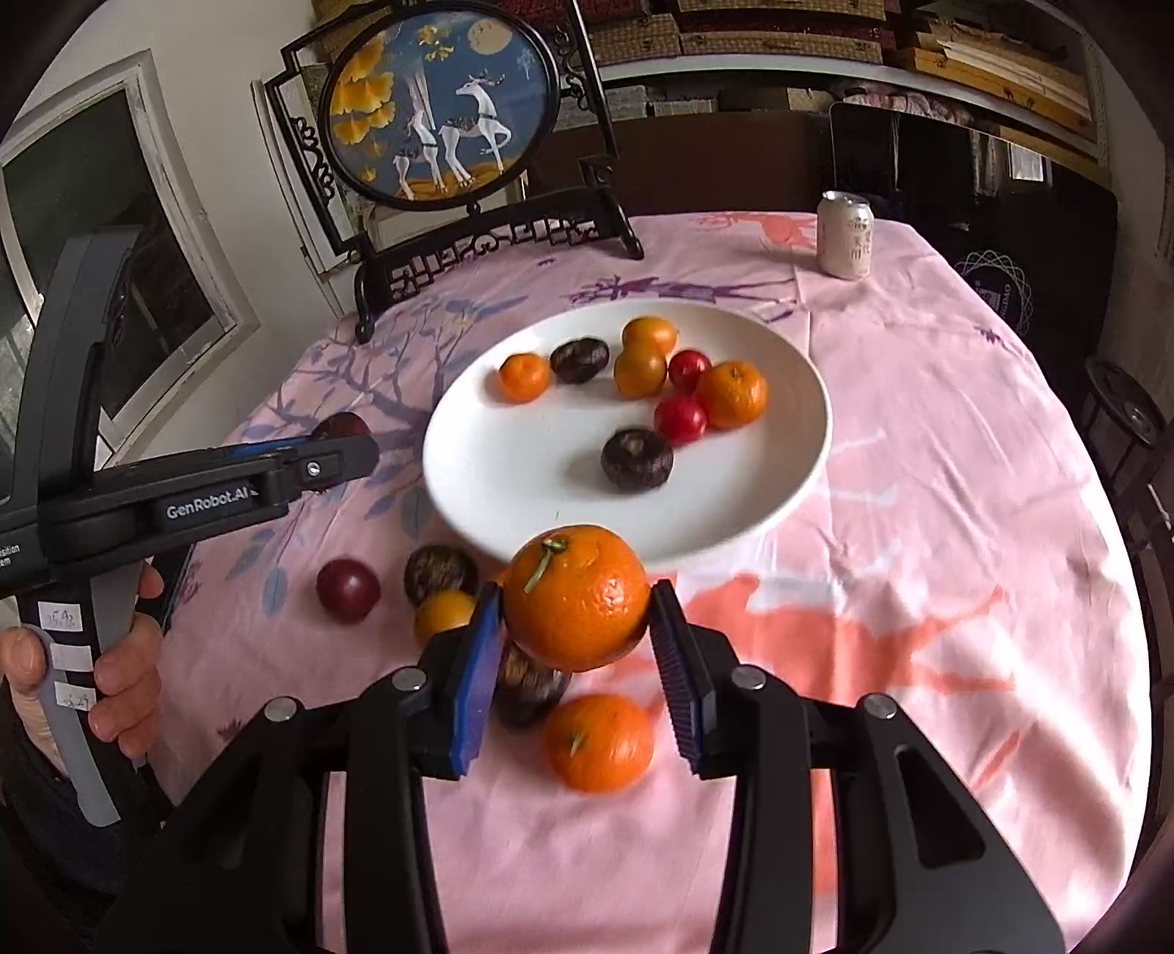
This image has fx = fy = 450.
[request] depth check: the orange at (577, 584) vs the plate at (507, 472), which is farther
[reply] the plate
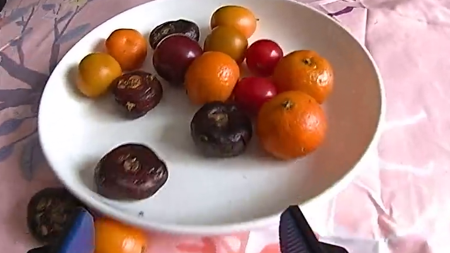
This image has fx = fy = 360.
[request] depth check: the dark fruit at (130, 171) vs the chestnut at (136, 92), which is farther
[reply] the chestnut
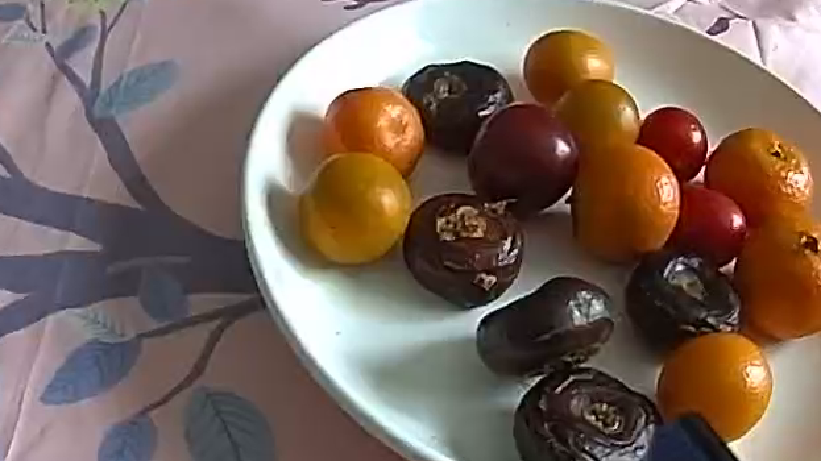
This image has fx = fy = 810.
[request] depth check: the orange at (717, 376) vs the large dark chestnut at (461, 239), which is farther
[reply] the large dark chestnut
